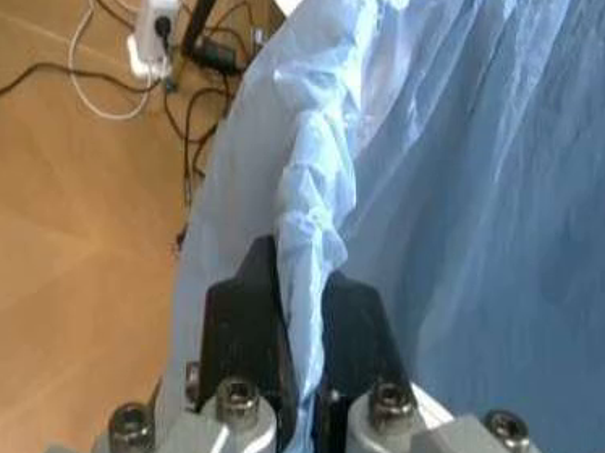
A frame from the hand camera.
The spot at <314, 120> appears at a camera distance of 121 mm.
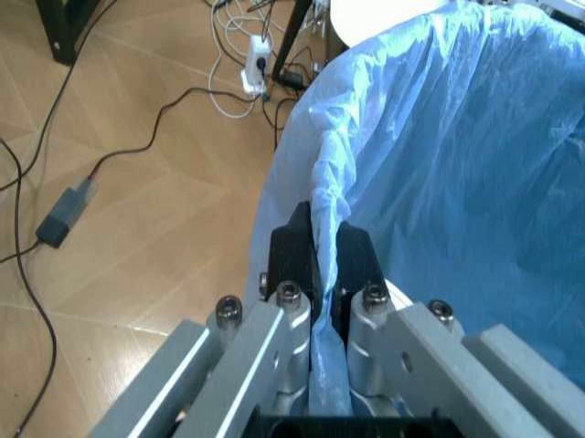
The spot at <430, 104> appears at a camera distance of 160 mm.
